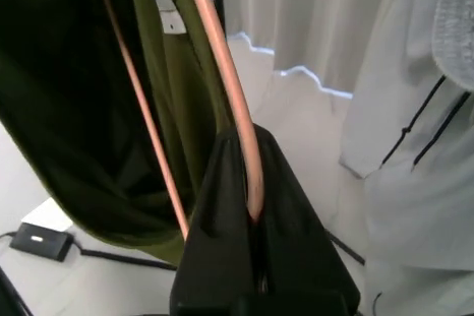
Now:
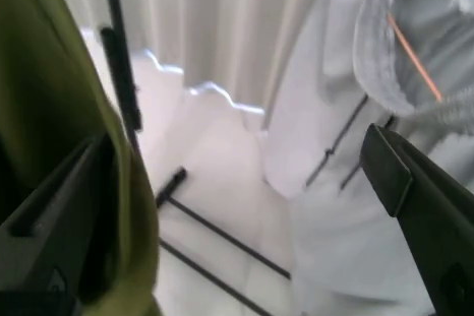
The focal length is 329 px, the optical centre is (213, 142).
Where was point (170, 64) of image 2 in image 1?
[263, 46]
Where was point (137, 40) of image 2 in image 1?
[234, 24]
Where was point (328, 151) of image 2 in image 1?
[404, 129]
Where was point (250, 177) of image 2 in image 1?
[334, 162]
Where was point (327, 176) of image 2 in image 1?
[402, 153]
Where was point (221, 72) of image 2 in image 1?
[312, 57]
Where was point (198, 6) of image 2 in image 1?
out of view
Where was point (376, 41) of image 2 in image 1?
[459, 20]
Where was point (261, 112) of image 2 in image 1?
[350, 96]
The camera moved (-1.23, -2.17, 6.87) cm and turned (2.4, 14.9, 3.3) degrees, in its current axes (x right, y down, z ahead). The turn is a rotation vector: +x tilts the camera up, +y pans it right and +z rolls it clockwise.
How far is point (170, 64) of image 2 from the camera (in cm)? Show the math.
Match in image 1: (263, 46)
Lens distortion: small
With the camera's turn undone = (263, 46) rotated by (-2.4, -14.9, -3.3) degrees = (172, 61)
Disparity in y = 61 − 64 = -3 px, too small to triangulate
Estimated depth ≈ 159.9 cm
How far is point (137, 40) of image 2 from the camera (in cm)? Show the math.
Match in image 1: (234, 24)
Lens distortion: small
With the camera's turn undone = (234, 24) rotated by (-2.4, -14.9, -3.3) degrees = (141, 39)
Disparity in x = 141 − 137 = 4 px, too small to triangulate
Estimated depth ≈ 160.5 cm
